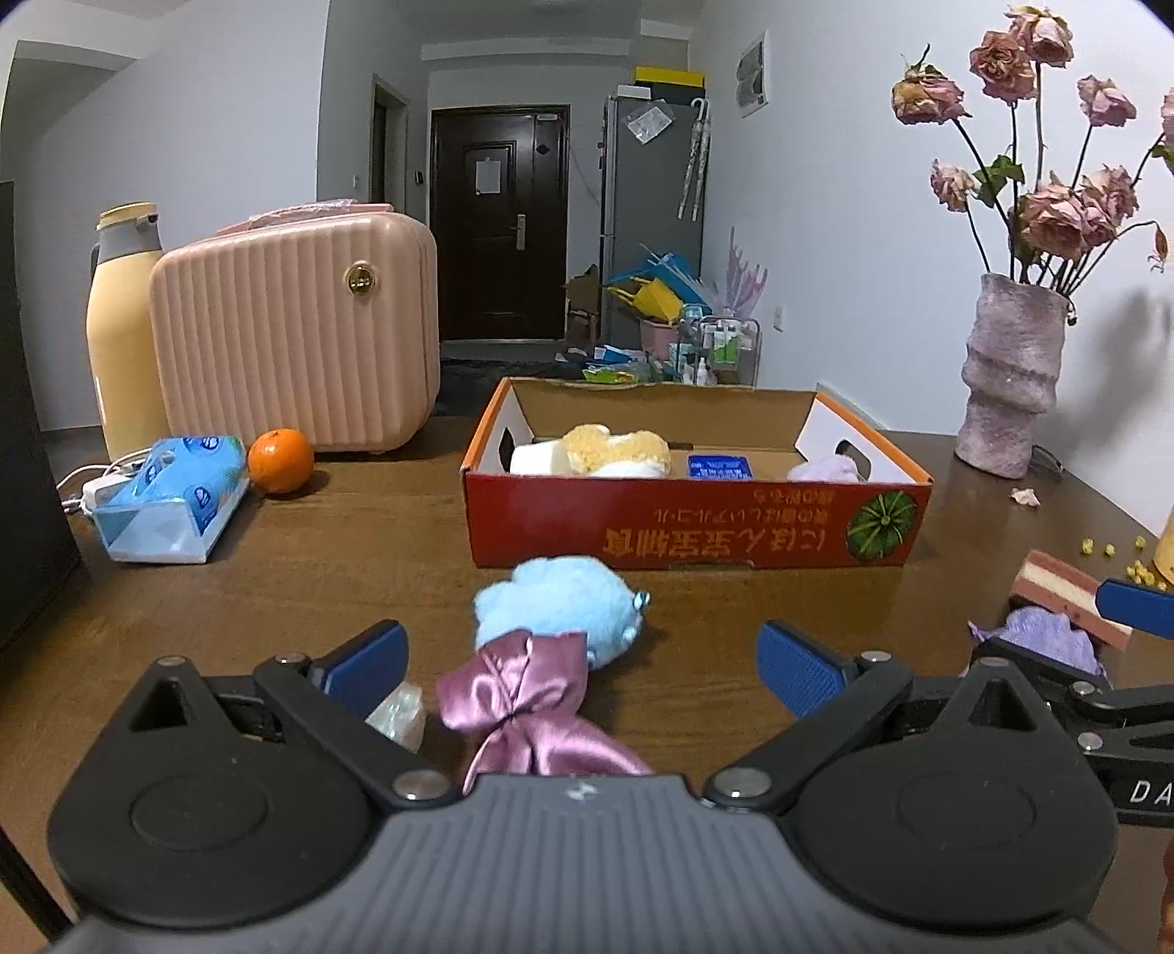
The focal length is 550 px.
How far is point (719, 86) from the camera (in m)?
2.192
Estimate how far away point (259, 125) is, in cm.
193.5
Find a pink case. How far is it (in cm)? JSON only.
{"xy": [294, 338], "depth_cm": 44.9}
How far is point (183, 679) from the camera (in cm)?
7.4
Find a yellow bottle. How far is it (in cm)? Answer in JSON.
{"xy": [125, 323], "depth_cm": 43.0}
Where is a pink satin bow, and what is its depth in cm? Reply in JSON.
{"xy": [525, 687], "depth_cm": 21.0}
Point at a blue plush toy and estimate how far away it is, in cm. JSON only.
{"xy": [562, 607], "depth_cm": 27.1}
